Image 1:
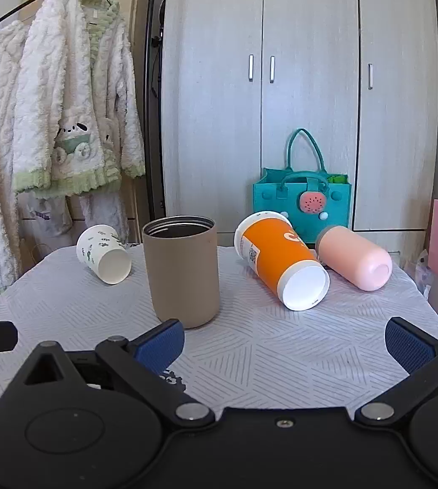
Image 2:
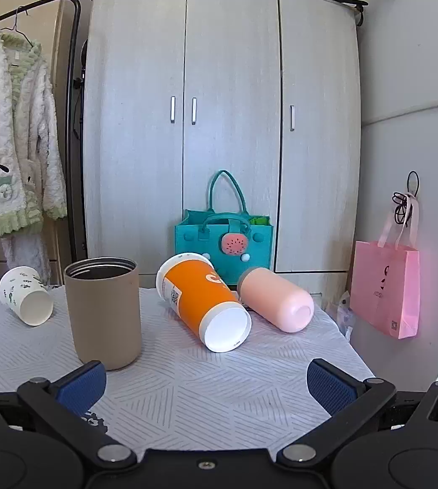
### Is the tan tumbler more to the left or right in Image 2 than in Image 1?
left

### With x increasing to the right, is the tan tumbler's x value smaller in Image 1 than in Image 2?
no

